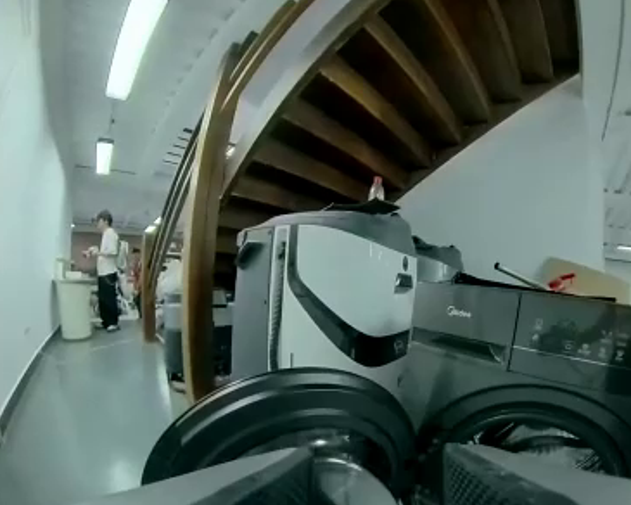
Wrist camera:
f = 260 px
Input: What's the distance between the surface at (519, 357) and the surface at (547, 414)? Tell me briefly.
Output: roughly 115mm
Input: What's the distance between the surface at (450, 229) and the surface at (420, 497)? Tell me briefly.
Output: roughly 1891mm
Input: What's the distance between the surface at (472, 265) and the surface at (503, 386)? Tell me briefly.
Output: roughly 1670mm
